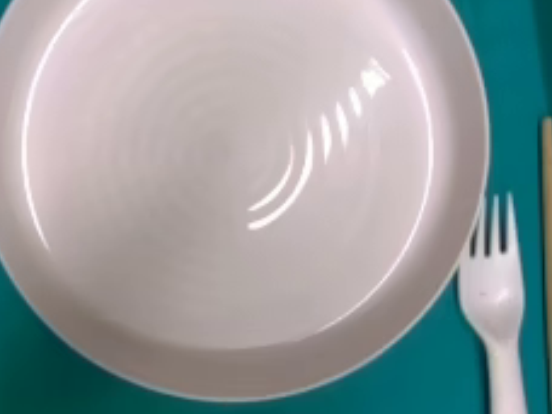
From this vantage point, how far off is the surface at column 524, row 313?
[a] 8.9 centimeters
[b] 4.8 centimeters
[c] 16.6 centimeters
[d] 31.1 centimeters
d
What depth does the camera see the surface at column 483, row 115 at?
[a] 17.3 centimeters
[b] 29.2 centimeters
b
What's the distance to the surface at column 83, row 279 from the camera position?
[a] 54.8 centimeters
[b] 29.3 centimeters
b
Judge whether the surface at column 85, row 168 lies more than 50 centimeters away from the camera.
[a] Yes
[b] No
b
